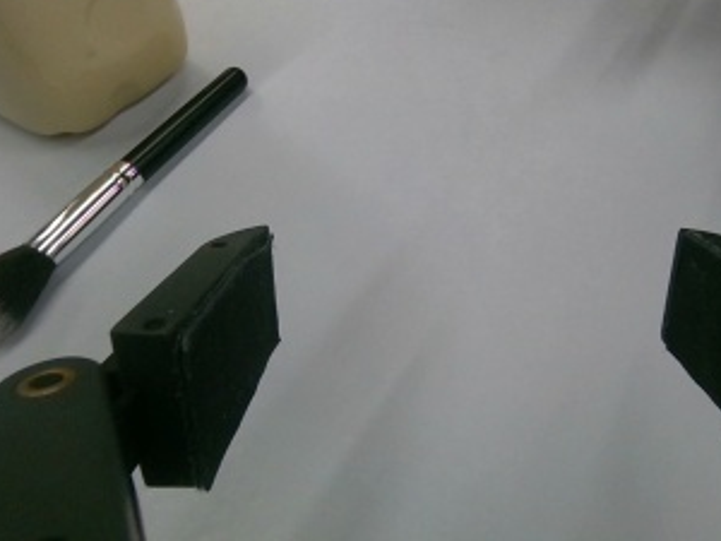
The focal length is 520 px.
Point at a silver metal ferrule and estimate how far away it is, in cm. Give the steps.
Position in the image: (97, 200)
Edge pixels: (44, 252), (133, 168)
Apparent span = sqrt((133 - 44)^2 + (252 - 168)^2) = 122 px
Real span ≈ 4.5 cm
Depth = focal length * real span / apparent span = 520 * 4.5 / 122 = 19.2 cm
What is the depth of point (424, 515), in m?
0.17
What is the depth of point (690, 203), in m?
0.26
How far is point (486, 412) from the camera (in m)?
0.19
